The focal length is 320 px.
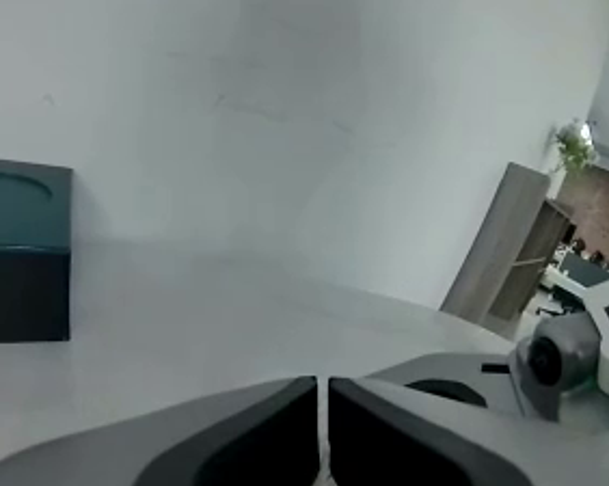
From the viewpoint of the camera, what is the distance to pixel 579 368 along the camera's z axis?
84mm

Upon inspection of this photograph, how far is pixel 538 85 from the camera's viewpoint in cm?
75.7

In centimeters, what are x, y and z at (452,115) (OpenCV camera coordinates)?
(28.4, -24.4, 56.2)

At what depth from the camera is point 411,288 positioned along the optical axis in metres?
0.787

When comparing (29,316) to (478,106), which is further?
(478,106)

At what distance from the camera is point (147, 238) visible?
0.337 metres

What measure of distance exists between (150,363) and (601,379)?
234 millimetres

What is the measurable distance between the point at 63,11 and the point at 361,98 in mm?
356

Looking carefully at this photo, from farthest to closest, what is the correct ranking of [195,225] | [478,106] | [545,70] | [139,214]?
[545,70] > [478,106] > [195,225] > [139,214]

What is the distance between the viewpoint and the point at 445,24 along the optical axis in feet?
1.440

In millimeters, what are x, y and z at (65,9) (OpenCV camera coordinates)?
(-197, -185, 196)

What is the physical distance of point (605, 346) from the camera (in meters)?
0.080

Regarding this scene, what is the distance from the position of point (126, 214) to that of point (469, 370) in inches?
12.76

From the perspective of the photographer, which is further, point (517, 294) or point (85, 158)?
point (517, 294)

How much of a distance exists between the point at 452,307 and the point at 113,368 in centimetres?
101.8

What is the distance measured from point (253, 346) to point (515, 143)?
0.930 metres

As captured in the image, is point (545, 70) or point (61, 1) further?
point (545, 70)

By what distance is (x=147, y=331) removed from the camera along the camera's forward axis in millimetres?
225

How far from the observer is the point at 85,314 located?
0.213 m

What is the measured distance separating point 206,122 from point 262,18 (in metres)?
0.124

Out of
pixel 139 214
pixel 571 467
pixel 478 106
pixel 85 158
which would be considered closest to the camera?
pixel 571 467

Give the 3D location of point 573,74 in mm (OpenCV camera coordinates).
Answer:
(1030, -639, 927)

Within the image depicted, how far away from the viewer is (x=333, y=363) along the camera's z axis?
26.6cm
